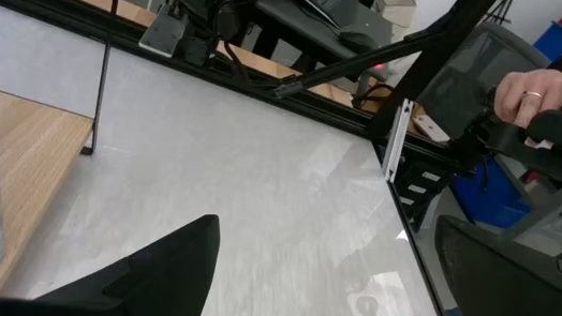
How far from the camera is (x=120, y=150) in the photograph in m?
0.406

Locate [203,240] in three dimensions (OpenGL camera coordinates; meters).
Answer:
(-0.020, -0.022, -0.091)

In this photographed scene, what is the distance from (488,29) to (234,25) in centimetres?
121.9

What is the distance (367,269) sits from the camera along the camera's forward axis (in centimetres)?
44.2

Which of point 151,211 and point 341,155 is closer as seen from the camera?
point 151,211

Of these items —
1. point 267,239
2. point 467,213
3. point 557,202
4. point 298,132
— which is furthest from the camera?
point 467,213

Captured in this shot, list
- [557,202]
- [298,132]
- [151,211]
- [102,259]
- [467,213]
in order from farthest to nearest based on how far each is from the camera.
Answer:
[467,213]
[557,202]
[298,132]
[151,211]
[102,259]

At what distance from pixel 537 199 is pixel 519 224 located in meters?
0.228

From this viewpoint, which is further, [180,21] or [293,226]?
[180,21]

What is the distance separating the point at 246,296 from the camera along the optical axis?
0.341 meters

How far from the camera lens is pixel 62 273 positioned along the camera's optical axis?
0.286m

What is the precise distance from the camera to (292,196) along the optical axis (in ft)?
1.572

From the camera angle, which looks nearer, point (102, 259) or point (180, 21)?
point (102, 259)

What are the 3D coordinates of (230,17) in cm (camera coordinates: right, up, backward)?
(-7.3, 20.1, -50.6)

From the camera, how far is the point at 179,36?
24.01 inches

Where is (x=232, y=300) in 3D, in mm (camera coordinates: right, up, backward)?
(-47, -138, -332)

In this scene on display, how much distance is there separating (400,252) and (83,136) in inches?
16.80

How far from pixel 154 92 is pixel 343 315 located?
1.290 ft

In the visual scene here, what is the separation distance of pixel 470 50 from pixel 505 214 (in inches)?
52.30

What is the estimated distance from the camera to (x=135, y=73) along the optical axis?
523mm

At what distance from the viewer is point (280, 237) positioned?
41.7 centimetres

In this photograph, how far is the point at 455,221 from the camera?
0.096 m

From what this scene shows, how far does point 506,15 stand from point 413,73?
11.975 ft
